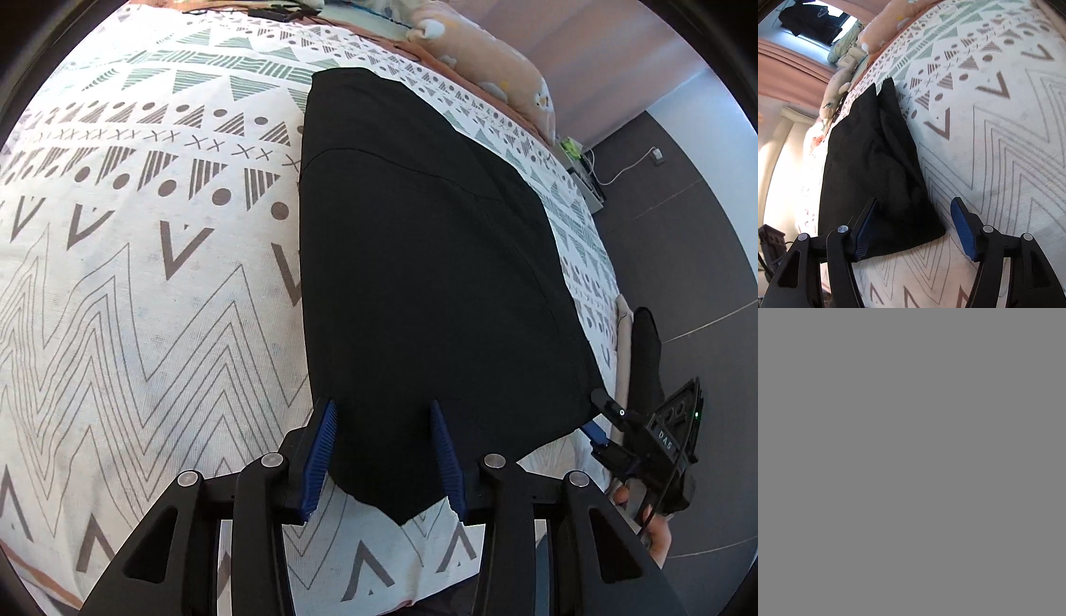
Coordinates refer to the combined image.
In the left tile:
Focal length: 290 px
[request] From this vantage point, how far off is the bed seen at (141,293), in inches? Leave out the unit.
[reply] 4.8
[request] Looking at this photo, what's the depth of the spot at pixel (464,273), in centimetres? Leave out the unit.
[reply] 18.9
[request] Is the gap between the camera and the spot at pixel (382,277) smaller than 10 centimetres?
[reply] No
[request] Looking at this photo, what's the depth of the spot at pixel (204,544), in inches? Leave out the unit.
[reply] 1.9
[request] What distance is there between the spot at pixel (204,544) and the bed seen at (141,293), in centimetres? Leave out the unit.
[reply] 13.6
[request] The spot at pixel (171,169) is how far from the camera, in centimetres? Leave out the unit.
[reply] 15.0
